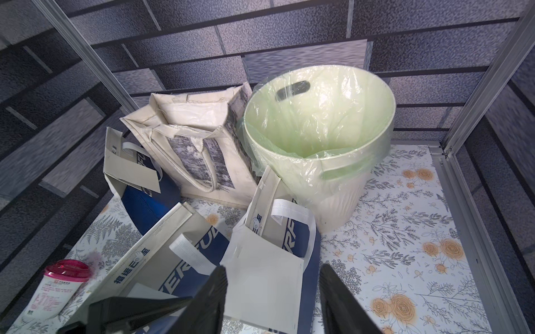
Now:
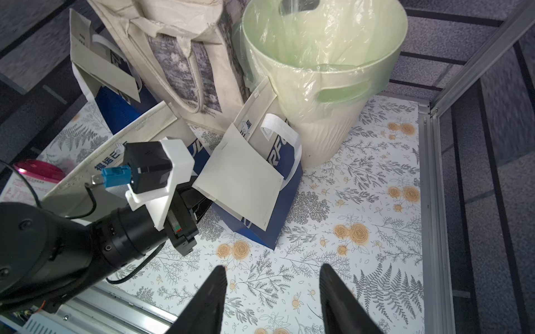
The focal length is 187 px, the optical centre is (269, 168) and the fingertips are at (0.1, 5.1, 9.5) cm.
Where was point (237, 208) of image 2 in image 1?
[262, 321]
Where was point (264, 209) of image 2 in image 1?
[290, 308]
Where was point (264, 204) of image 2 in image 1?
[288, 301]
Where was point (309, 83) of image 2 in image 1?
[311, 170]
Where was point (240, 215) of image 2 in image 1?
[266, 327]
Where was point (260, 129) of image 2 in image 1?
[271, 217]
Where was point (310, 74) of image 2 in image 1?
[310, 163]
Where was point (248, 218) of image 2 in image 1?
[275, 328]
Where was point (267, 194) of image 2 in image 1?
[291, 286]
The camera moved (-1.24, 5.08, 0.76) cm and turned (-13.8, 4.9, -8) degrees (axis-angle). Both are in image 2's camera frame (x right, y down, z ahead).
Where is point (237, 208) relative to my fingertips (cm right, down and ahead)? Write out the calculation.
Same point in image 1: (262, 321)
Lens distortion: small, but non-square pixels can throw off triangulation
Estimated depth ~ 24.5 cm
Right of the camera ~ -4.3 cm
Down from the camera ~ 4.9 cm
From the fingertips = (right, down, depth) - fingertips = (-4.3, 4.9, 24.5) - (0.1, 5.1, 9.5) = (-4.4, -0.2, 15.0) cm
Would closing now pinch that exact spot? no
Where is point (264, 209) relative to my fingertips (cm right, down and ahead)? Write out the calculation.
Same point in image 1: (290, 308)
Lens distortion: small, but non-square pixels can throw off triangulation
Estimated depth ~ 28.2 cm
Right of the camera ~ -0.8 cm
Down from the camera ~ 5.8 cm
From the fingertips = (right, down, depth) - fingertips = (-0.8, 5.8, 28.2) - (0.1, 5.1, 9.5) = (-0.9, 0.7, 18.7) cm
Would closing now pinch that exact spot? no
